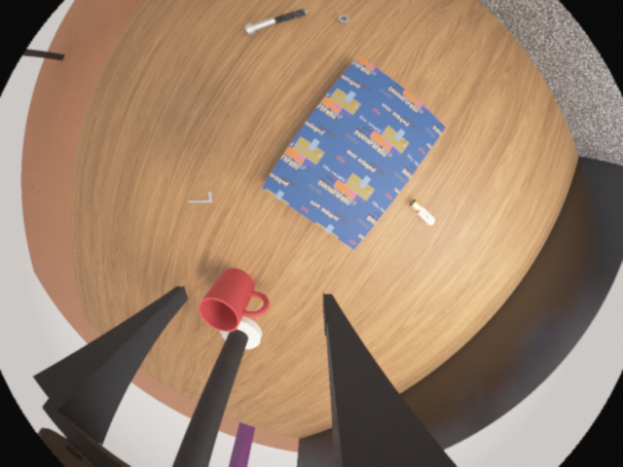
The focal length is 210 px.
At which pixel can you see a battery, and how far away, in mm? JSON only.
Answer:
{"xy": [421, 211], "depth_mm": 293}

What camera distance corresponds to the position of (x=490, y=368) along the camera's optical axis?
1.003 ft

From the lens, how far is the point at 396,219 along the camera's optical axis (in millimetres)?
313

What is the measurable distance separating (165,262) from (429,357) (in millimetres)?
673

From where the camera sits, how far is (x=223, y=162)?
29.2 centimetres

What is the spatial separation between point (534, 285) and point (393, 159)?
0.507m

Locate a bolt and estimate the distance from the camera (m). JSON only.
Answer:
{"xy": [274, 21], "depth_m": 0.197}

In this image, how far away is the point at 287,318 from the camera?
38.6 cm

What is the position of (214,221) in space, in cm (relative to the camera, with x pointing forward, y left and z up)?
(32.4, 16.0, 2.0)

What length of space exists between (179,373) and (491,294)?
0.955 m

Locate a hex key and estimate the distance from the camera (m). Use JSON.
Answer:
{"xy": [201, 200], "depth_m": 0.308}

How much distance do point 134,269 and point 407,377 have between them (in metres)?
0.768

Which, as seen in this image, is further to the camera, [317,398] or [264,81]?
[317,398]

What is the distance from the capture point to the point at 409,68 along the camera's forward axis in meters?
0.230

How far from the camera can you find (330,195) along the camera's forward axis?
27.1 cm

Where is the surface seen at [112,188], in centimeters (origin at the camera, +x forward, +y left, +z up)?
(30.6, 43.2, 9.8)

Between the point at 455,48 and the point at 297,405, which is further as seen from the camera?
the point at 297,405

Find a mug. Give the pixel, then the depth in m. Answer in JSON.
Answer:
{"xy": [235, 296], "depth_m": 0.292}

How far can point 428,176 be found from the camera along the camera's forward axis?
0.288 meters

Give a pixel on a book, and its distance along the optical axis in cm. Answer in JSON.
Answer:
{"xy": [354, 153], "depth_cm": 25.2}

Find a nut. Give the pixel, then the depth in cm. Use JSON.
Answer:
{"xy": [343, 17], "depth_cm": 20.1}

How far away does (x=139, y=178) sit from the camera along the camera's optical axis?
300 mm
